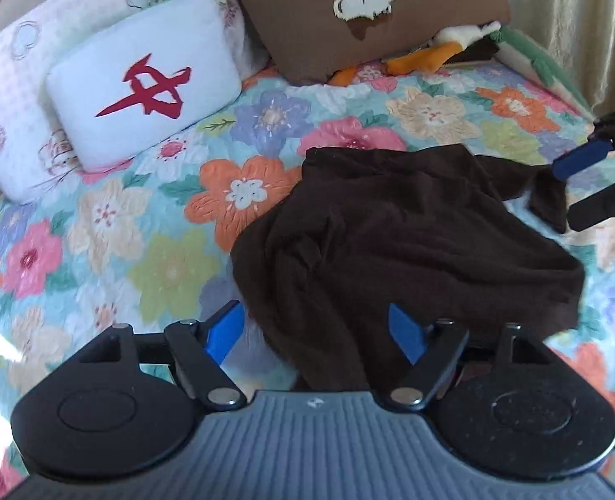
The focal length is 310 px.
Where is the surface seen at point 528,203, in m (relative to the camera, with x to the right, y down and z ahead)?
(0.317, -0.063, 0.360)

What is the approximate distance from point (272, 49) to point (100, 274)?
496 mm

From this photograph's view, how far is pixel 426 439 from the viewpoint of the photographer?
0.048m

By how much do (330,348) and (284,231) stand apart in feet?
0.415

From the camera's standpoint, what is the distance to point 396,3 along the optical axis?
43.7 centimetres

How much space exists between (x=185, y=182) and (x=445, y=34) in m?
0.610

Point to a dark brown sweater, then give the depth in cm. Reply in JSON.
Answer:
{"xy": [393, 235], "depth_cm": 34.1}

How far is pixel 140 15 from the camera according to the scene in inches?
13.43

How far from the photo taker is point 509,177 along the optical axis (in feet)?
1.239

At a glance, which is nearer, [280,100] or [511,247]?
[511,247]

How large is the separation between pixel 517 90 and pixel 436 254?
0.538m

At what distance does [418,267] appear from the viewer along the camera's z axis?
0.316m

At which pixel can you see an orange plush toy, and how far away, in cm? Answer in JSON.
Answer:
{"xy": [430, 58], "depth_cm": 47.9}

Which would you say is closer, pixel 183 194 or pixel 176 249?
pixel 176 249

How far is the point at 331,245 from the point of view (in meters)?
0.332

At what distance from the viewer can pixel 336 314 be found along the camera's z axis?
0.962ft

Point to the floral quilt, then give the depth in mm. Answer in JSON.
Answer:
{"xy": [114, 226], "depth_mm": 388}

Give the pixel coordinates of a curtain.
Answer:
(580, 31)

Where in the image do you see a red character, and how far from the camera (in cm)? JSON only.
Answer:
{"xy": [143, 85], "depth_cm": 40.1}

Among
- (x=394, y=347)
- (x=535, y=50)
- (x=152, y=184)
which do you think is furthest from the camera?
(x=535, y=50)

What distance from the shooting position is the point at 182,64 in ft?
1.355

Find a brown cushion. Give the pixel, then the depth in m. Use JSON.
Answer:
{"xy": [372, 22], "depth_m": 0.458}

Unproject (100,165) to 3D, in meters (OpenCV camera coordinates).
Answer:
(-0.371, -0.145, 0.448)
